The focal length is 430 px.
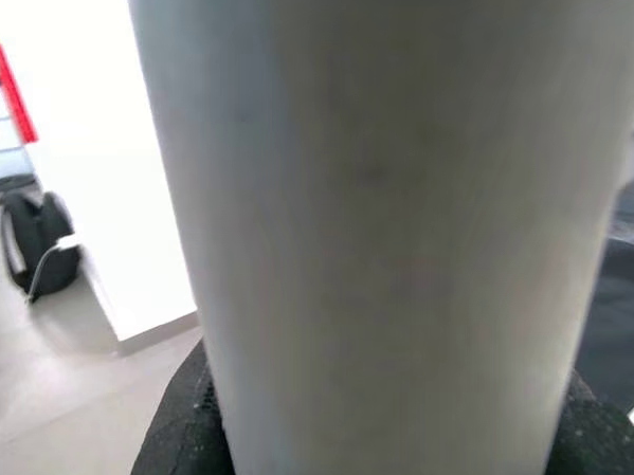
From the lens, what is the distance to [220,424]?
6.7 cm

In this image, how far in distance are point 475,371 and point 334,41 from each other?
0.044 meters

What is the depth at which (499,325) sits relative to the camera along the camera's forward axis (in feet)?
0.176

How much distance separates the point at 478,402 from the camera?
0.058 metres

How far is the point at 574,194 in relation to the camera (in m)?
0.049

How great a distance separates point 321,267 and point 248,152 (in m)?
0.016

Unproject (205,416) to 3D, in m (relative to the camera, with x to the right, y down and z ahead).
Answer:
(-0.017, 0.028, 0.067)

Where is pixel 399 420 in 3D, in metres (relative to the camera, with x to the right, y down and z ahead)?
(0.011, 0.025, 0.059)

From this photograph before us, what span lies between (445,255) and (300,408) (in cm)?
3.1

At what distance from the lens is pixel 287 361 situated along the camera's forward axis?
5.8cm

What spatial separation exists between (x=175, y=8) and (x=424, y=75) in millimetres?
28

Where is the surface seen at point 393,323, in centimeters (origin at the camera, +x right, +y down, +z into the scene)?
(0.9, 1.1, 5.3)

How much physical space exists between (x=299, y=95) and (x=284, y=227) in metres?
0.015

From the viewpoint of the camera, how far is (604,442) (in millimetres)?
63

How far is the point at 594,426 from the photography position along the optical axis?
0.065 meters

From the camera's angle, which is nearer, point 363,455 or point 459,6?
point 459,6

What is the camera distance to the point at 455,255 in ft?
0.164

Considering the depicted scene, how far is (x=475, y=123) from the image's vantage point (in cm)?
4.5
